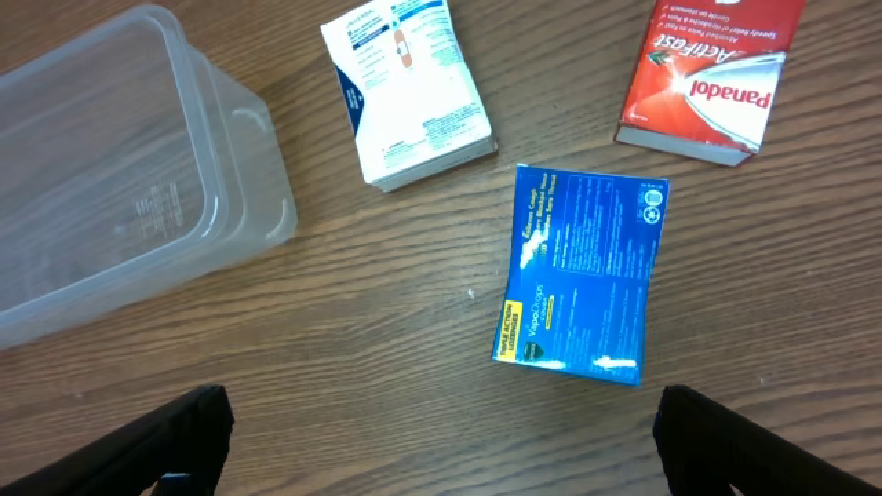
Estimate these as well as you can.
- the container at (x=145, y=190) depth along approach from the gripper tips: 258 millimetres
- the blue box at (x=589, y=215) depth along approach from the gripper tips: 156 millimetres
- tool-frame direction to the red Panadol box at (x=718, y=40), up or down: Up
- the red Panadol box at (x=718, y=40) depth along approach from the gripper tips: 187 millimetres
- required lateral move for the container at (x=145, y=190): Left
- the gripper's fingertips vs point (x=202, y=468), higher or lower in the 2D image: Higher
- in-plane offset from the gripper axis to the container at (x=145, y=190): Left: 229 millimetres, then down: 33 millimetres
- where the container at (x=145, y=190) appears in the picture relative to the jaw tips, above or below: Above
